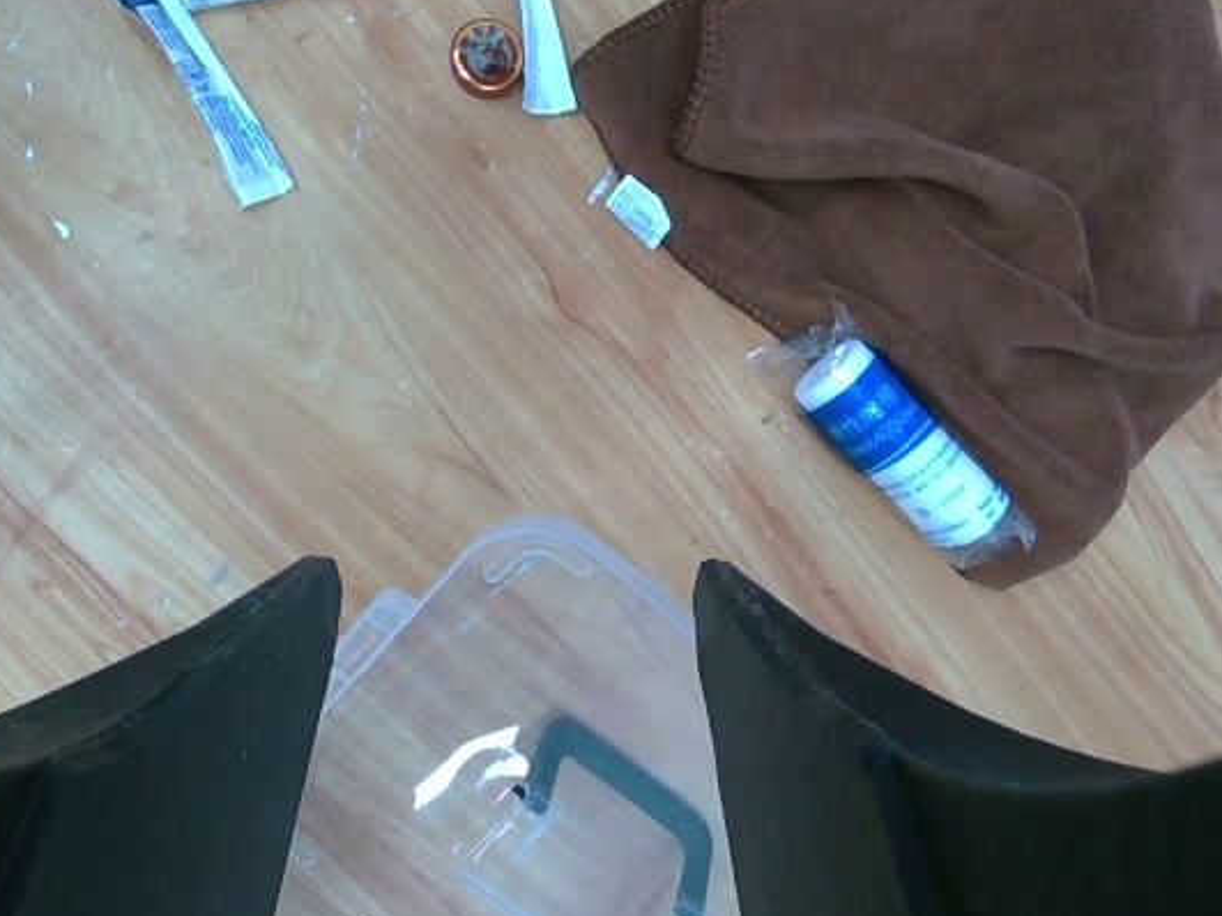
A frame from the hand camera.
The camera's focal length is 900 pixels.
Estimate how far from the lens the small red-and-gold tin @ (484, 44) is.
31.0cm from the camera.

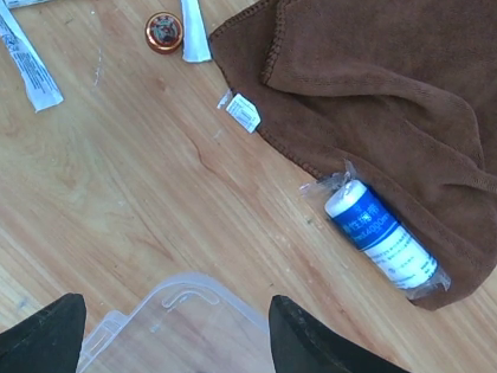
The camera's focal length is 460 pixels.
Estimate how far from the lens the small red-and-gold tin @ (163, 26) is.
30.5cm from the camera.

